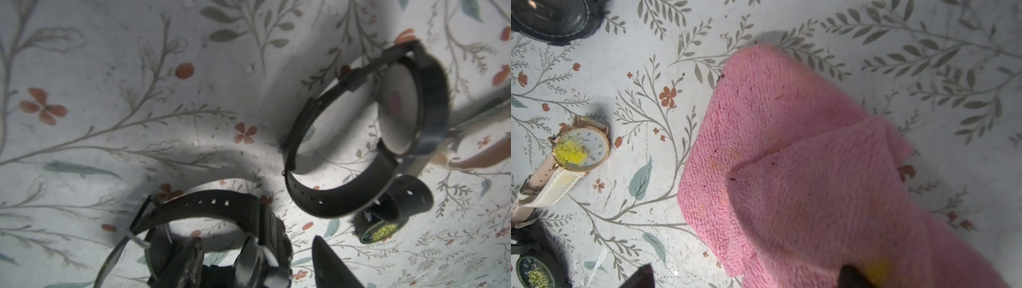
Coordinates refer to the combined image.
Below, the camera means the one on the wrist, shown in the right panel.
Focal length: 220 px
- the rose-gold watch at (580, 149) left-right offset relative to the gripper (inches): 4.5 to the left
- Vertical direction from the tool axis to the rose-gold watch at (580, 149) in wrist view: up
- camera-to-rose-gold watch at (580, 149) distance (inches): 5.9
